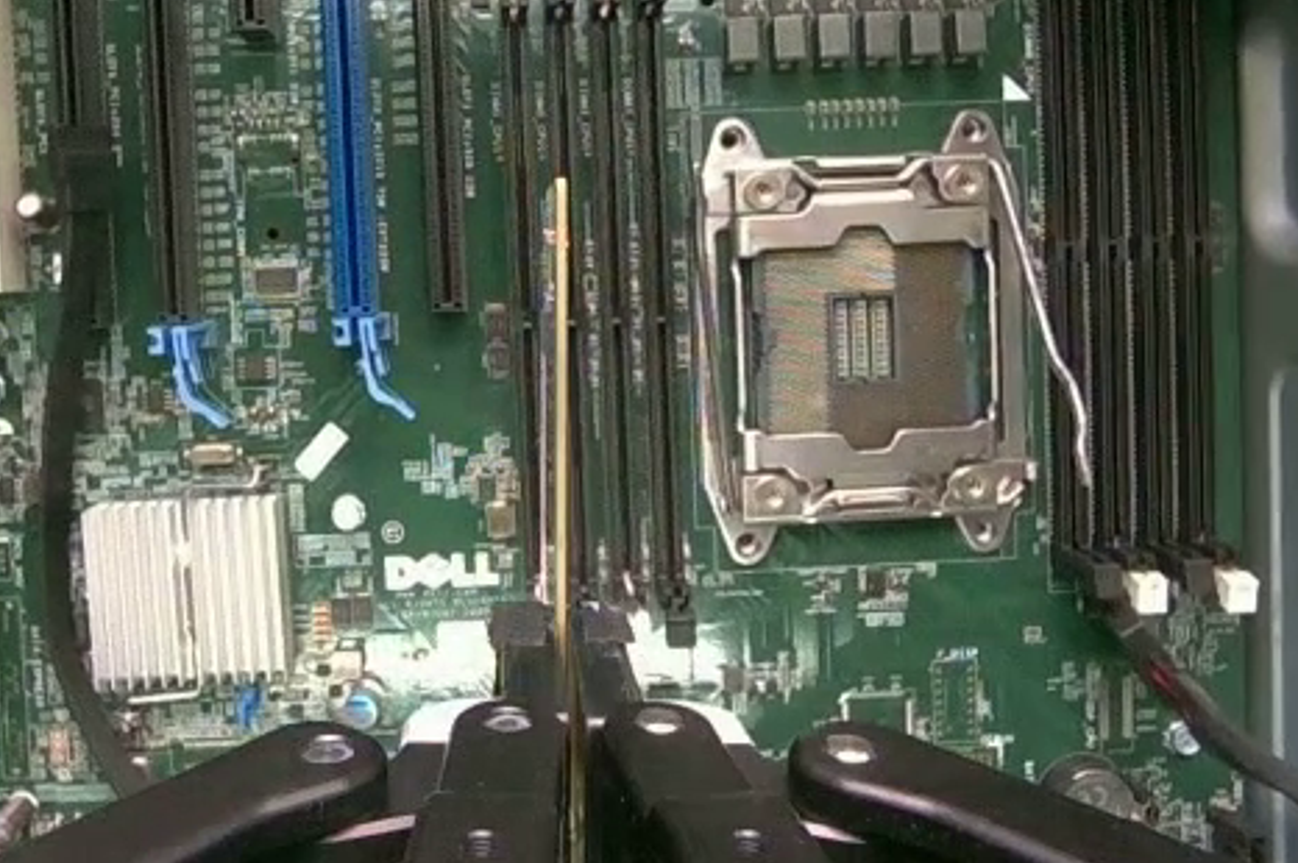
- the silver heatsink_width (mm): 45
